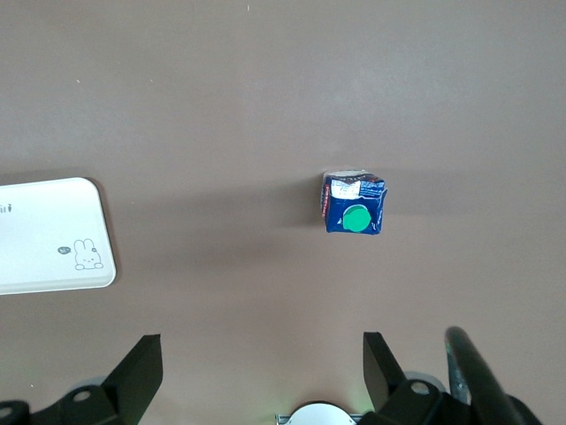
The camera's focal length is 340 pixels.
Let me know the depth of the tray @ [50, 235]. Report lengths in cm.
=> 65.9 centimetres.
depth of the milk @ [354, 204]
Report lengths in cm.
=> 44.3 centimetres.
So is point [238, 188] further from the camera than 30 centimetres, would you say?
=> Yes.
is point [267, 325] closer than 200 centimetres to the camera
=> Yes.
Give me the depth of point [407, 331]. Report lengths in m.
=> 0.653 metres.
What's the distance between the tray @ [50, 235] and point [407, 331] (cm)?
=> 71.3 centimetres.
